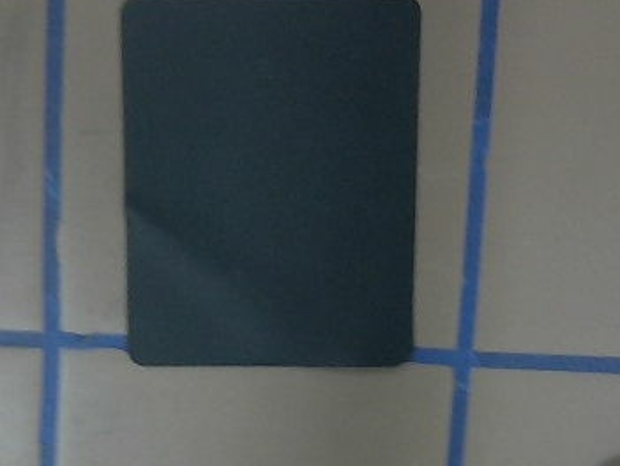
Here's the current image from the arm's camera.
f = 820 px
Can you tell how far the surface at (x=124, y=265) is from the camera? Measure in centimetres. Return JSON.
Answer: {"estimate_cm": 47}
Say the depth of the surface at (x=113, y=369). Measure in centimetres. Return JSON.
Answer: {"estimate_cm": 47}
how far is the surface at (x=446, y=127) from the surface at (x=76, y=83) in real life
Measure in centimetres. Return JSON.
Answer: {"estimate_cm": 21}
Give the depth of the surface at (x=446, y=127) relative to the camera. Measure in centimetres. Return JSON.
Answer: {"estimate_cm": 46}
How far away does the surface at (x=246, y=203) sit from the point where this was shot? Measure in centimetres. Return JSON.
Answer: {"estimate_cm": 46}
Estimate the distance between the camera and the surface at (x=151, y=45). Measure in centimetres. Return JSON.
Answer: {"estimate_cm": 46}
Looking at this photo, what's the depth of the surface at (x=249, y=120)? Measure in centimetres. Return JSON.
Answer: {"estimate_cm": 46}
Distance, the surface at (x=124, y=265) to the surface at (x=151, y=45)? Measure in centimetres. Return JSON.
Answer: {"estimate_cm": 12}
